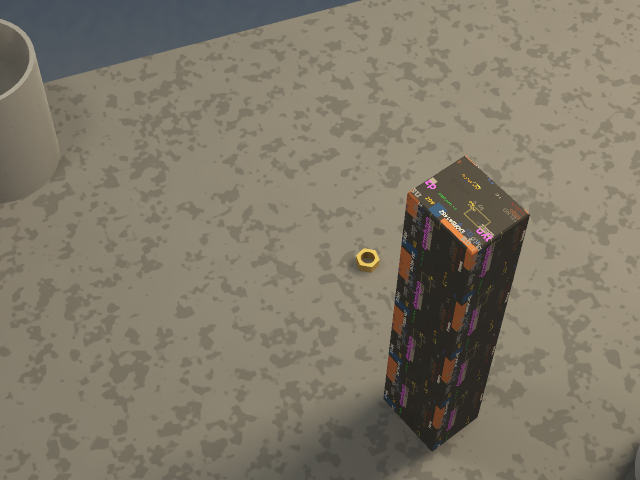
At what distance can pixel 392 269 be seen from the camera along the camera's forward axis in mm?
762

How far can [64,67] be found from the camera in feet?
6.89

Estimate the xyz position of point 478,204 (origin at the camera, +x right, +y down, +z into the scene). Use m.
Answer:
(0.070, -0.016, 0.543)

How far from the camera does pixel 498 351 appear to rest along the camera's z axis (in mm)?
730

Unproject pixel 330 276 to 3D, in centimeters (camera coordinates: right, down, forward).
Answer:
(0.7, 2.3, 75.9)

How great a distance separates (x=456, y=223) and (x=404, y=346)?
0.407 ft

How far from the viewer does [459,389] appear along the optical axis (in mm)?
646

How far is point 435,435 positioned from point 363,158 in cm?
21.6

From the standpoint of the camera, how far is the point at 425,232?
554 millimetres

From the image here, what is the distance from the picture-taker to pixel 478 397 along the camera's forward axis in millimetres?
678

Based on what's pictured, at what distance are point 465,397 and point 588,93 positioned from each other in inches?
11.19

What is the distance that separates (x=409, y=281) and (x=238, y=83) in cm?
30.2

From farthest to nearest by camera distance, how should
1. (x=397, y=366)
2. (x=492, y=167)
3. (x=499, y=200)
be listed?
(x=492, y=167), (x=397, y=366), (x=499, y=200)

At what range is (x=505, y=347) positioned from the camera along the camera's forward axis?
73.1 cm

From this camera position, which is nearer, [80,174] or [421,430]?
[421,430]

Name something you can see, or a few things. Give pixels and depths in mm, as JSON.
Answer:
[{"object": "box", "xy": [450, 298], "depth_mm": 568}]

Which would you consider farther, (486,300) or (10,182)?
(10,182)

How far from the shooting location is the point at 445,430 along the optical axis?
680mm
